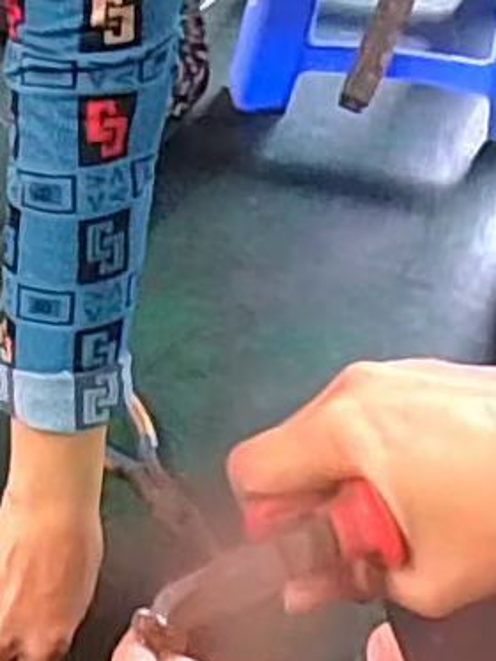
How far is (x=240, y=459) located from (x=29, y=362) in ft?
0.775

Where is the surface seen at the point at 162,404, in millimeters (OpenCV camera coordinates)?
(-61, 51, 753)

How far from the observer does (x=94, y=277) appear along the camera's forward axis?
53.3 cm

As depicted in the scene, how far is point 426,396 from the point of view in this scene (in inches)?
12.80

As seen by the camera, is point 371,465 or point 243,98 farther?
point 243,98

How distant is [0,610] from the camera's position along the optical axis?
0.564 metres

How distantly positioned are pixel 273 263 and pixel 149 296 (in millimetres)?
103

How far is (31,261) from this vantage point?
531mm

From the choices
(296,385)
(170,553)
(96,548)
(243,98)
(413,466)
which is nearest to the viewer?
(413,466)

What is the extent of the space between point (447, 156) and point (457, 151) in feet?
0.034

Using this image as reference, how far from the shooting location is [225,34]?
1.051m

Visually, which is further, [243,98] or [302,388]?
[243,98]

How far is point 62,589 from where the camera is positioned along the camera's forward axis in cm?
57.6

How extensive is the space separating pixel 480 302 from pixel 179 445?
26.1 centimetres

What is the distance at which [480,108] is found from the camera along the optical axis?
90.8 centimetres

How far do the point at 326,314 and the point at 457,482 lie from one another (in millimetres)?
505

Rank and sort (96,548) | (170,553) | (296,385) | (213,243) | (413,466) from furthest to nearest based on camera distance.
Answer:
(213,243), (296,385), (170,553), (96,548), (413,466)

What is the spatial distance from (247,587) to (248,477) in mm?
57

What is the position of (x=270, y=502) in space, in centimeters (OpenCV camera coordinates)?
(0.6, 5.3, 34.3)

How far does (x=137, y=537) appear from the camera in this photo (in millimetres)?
691

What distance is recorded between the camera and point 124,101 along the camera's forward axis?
0.505 metres

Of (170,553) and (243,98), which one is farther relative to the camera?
(243,98)

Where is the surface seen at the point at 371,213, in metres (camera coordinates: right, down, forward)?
(0.101, -0.097, 0.884)
